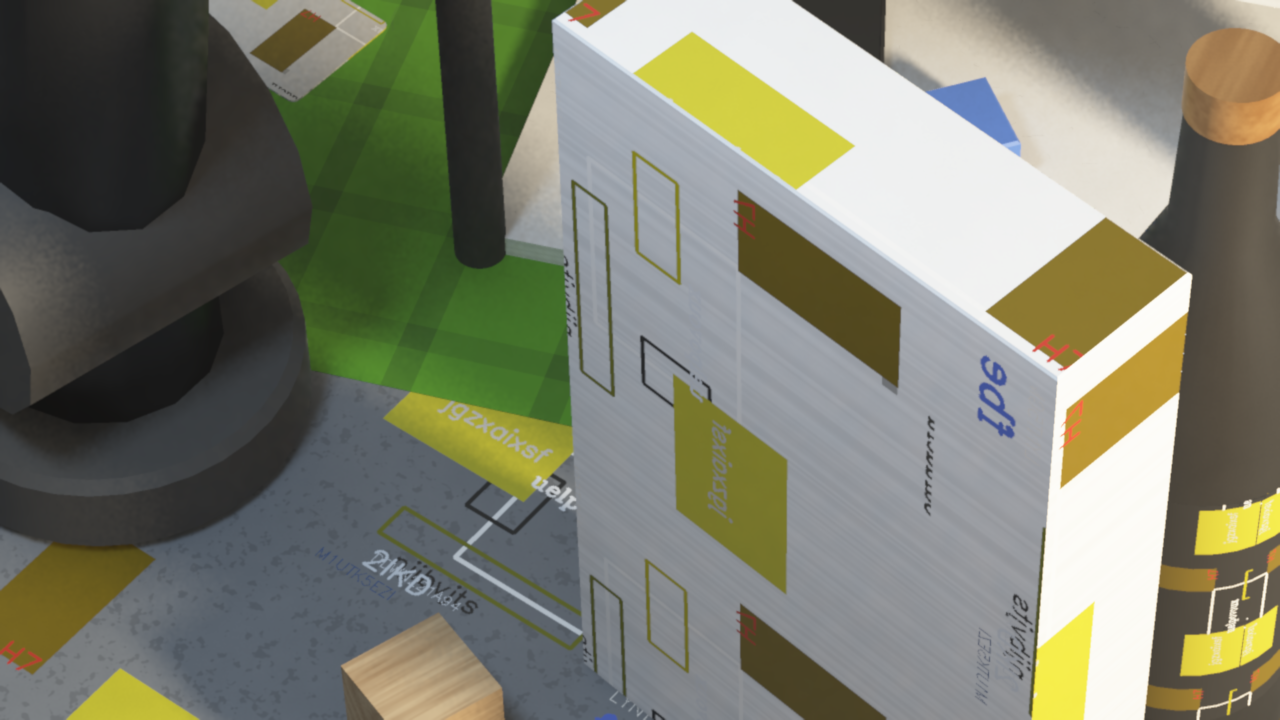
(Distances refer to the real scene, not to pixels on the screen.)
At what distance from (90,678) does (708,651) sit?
22.2 cm

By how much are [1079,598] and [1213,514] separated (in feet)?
0.323

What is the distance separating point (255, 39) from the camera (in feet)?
5.582

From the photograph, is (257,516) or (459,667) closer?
(459,667)

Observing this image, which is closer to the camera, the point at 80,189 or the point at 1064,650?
the point at 1064,650

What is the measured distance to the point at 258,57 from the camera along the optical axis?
169.5 centimetres

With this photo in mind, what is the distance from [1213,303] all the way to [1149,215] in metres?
0.319

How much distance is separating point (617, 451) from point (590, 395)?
0.021m

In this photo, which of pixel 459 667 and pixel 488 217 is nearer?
pixel 459 667

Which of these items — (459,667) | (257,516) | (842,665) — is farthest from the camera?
(257,516)

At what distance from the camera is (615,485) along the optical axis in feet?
4.623

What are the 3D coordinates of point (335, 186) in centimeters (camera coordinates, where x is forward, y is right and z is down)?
(165.1, -11.3, -6.4)

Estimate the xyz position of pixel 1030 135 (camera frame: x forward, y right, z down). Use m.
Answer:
(1.648, 0.145, -0.083)

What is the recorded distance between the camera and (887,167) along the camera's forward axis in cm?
123.1

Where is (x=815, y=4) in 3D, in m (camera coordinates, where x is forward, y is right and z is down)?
(1.685, 0.066, -0.135)

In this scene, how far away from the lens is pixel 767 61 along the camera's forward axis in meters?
1.260

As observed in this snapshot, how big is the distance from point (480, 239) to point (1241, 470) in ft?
1.214

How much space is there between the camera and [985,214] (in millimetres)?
1219

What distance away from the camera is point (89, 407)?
1525 millimetres

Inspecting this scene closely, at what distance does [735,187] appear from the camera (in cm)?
124.9

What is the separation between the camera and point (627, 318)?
4.398 ft

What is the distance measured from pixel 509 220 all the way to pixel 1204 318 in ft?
1.265

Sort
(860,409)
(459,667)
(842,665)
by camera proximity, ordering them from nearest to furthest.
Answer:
(860,409) → (842,665) → (459,667)
